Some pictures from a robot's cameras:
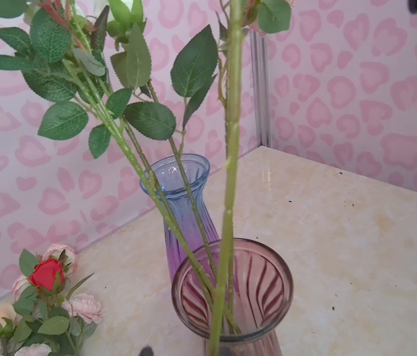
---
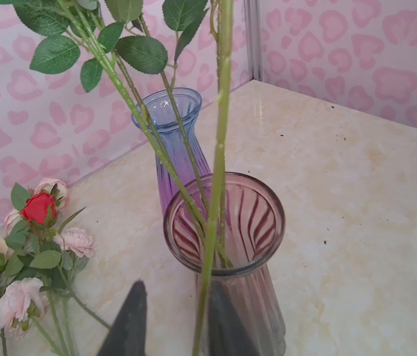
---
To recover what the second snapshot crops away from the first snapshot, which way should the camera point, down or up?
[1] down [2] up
[2]
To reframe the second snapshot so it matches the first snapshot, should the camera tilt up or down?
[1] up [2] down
[1]
